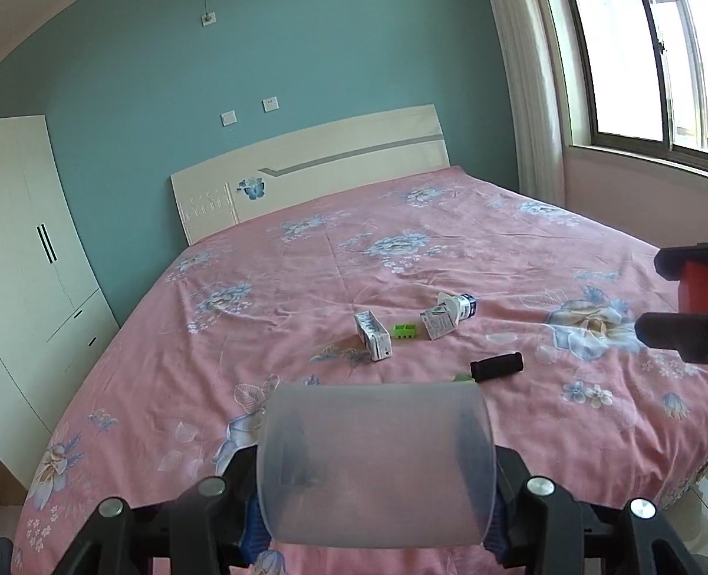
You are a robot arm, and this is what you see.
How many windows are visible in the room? There is one window visible in the room.
Relative to the camera, is the bed at (317, 267) farther off than the white carton at (373, 334)? Yes or no? Yes
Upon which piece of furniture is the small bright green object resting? On the bed.
So how far is the translucent plastic cup at (376, 467) from the spot at (468, 306)? In the real scene, the translucent plastic cup at (376, 467) and the spot at (468, 306) are separated by 0.66 m, point to point.
What's the straight distance from the black cylinder at (497, 365) over to the white carton at (373, 334)? Straight-line distance, the black cylinder at (497, 365) to the white carton at (373, 334): 0.23 m.
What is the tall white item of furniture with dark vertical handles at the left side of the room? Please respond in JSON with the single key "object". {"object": "wardrobe"}
Say how far the bed at (317, 267) is from the spot at pixel (425, 112). The distance of the bed at (317, 267) from the spot at pixel (425, 112) is about 1.58 m.
